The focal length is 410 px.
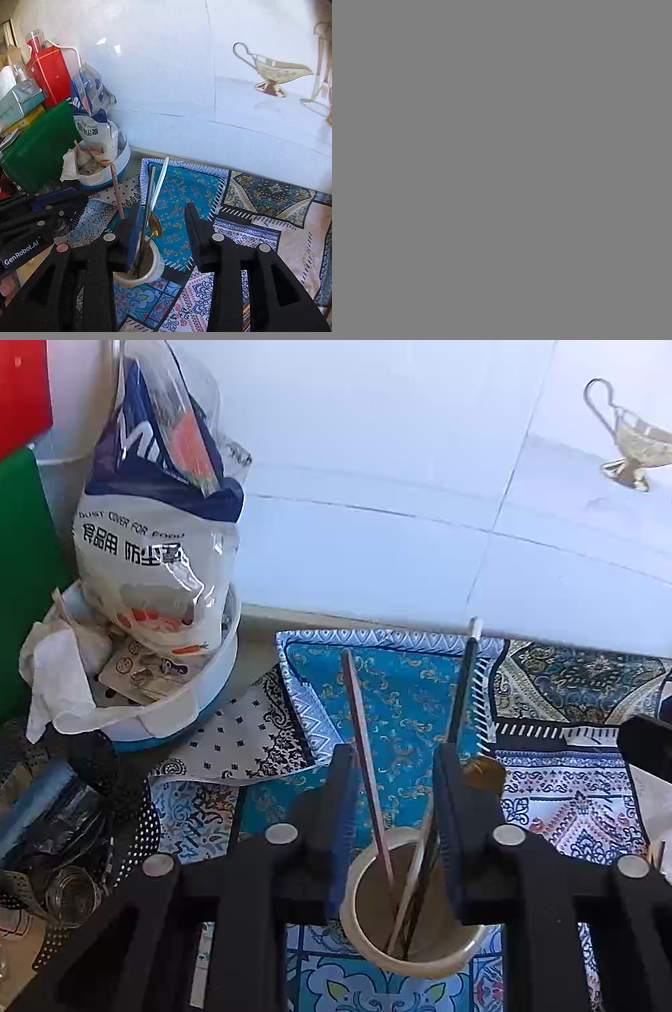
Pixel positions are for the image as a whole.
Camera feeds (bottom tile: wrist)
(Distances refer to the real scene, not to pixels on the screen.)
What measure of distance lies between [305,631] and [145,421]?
0.825 ft

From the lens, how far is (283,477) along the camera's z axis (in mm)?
304

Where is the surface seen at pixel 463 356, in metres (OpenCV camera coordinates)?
(0.078, -0.216, 0.205)

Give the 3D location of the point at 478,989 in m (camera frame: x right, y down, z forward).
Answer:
(0.099, 0.249, 0.237)

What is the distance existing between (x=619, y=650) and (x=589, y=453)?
0.24 m

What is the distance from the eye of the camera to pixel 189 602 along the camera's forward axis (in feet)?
0.89

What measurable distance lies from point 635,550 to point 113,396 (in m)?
0.48

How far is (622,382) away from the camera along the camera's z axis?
0.599 feet

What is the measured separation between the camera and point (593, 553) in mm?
304

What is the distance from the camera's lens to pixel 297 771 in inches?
13.98

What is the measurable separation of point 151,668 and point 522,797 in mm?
348

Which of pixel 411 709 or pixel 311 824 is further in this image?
pixel 411 709

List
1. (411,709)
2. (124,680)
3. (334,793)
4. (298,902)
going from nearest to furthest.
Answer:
(298,902)
(334,793)
(124,680)
(411,709)

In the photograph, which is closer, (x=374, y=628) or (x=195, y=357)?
(x=195, y=357)

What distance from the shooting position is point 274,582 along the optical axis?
0.39 m

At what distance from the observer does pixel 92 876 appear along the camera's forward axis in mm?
243

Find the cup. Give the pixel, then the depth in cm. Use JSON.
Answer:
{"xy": [371, 948], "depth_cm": 19.2}

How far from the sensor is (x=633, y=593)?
0.32 m
